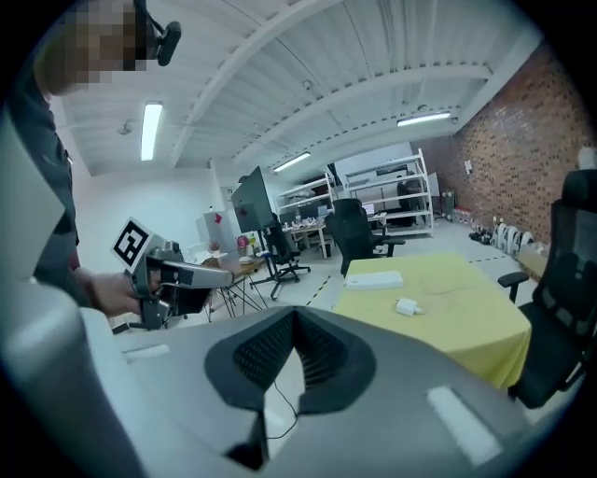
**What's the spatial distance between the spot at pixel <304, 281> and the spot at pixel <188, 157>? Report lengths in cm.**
I'd say 352.6 cm.

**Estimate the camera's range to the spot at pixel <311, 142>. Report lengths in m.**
That's 3.363 m.

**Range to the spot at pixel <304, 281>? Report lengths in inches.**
Looks like 89.2 in.

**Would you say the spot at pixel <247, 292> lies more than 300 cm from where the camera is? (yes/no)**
No

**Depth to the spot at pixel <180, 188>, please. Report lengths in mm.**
It's roughly 2340 mm from the lens.

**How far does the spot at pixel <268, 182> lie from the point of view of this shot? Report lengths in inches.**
I'd estimate 176.7 in.

